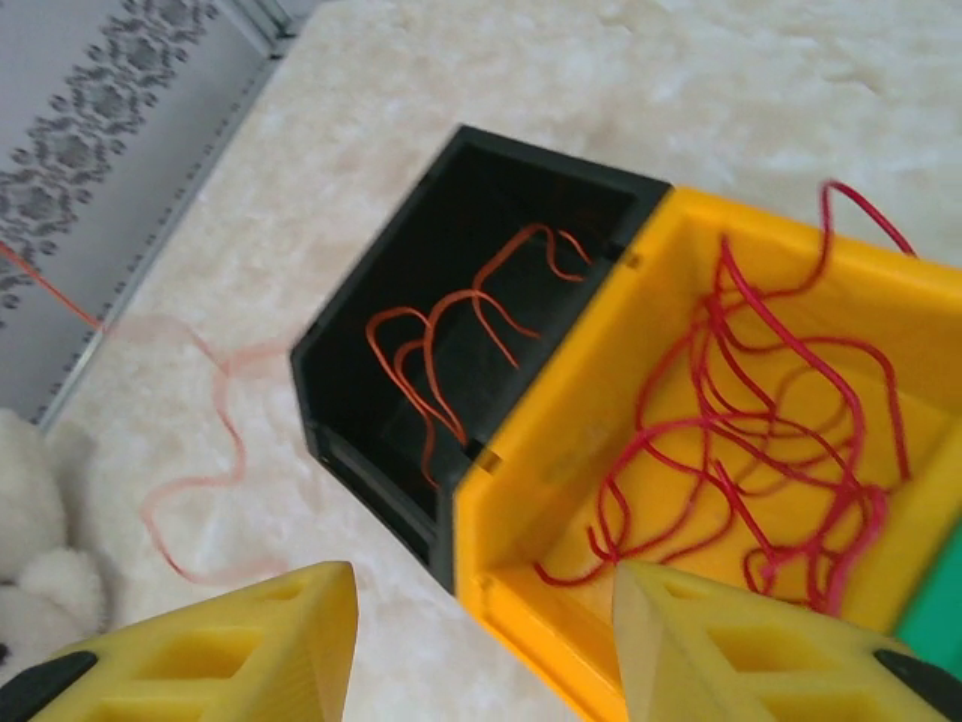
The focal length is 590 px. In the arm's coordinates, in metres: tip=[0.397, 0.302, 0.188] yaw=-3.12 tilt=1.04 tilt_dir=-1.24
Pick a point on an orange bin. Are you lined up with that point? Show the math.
Orange bin: at (556, 452)
Where the gripper would land if lowered vertically: (686, 652)
Gap right in the image ≈ -0.026 m
Gap up in the image ≈ 0.067 m
Image right, in the arm's axes = (cos(yaw), sin(yaw)) = (cos(-3.12), sin(-3.12)) = (-1.000, -0.022)
Image up, in the arm's axes = (-sin(yaw), cos(yaw)) = (0.022, -1.000)
Move = gap right * image right + gap up * image up = -0.026 * (-1.000, -0.022) + 0.067 * (0.022, -1.000) = (0.027, -0.066) m
Goal = tip + move = (0.397, 0.302) + (0.027, -0.066) = (0.424, 0.236) m
Distance to move = sqrt(0.027^2 + (-0.066)^2) = 0.071 m
Lined up (within 0.02 m)? 0.071 >= 0.02, so no
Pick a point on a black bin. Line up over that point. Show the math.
Black bin: at (496, 188)
Where the gripper would land if lowered vertically: (686, 652)
Gap right in the image ≈ -0.046 m
Gap up in the image ≈ 0.211 m
Image right, in the arm's axes = (cos(yaw), sin(yaw)) = (cos(-3.12), sin(-3.12)) = (-1.000, -0.022)
Image up, in the arm's axes = (-sin(yaw), cos(yaw)) = (0.022, -1.000)
Move = gap right * image right + gap up * image up = -0.046 * (-1.000, -0.022) + 0.211 * (0.022, -1.000) = (0.051, -0.210) m
Goal = tip + move = (0.397, 0.302) + (0.051, -0.210) = (0.448, 0.092) m
Distance to move = sqrt(0.051^2 + (-0.210)^2) = 0.216 m
Lined up already (within 0.02 m)? 0.216 >= 0.02, so no
